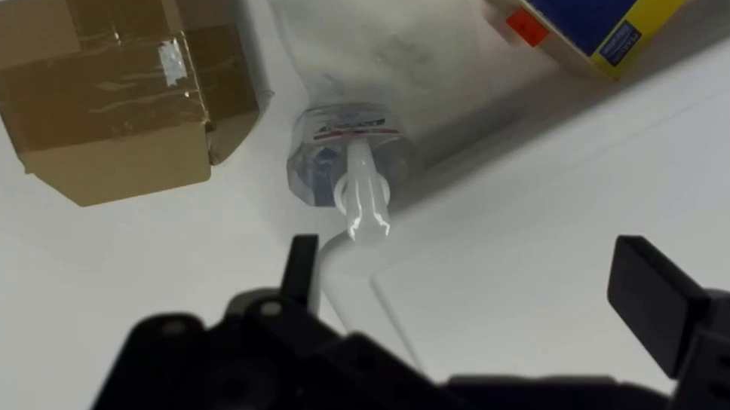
<question>Give the depth of point (278, 3) relative to the camera. Round it.</question>
<answer>36 centimeters</answer>
<question>At what distance from the camera does point (20, 353) appear? Round it.</question>
<answer>42 centimeters</answer>
<question>dist point (274, 249) to point (278, 3)? Round it.</question>
<answer>17 centimeters</answer>
<question>Which is closest to the camera between point (207, 134) and point (587, 141)?</question>
<answer>point (587, 141)</answer>
<question>Point (274, 249) — depth? Round it.</question>
<answer>41 centimeters</answer>
<question>Report the depth value at point (299, 390). Round it.</question>
<answer>10 centimeters</answer>
<question>camera to point (423, 244) distance pls
Round it.</question>
<answer>29 centimeters</answer>
